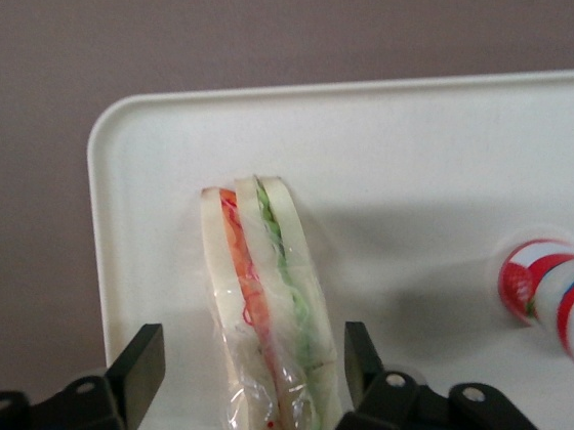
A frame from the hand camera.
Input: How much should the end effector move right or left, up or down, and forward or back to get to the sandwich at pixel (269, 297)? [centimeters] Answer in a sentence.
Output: Along the gripper's own axes, the sandwich at pixel (269, 297) is offset from the fingertips by 0.7cm to the right, 0.3cm up and 1.2cm forward.
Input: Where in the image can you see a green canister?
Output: This image doesn't seem to have a green canister in it.
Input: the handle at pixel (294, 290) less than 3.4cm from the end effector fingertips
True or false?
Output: I can't find the handle in this picture.
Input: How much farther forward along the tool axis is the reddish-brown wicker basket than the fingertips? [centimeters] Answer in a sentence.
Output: No reddish-brown wicker basket in view, so I can't say.
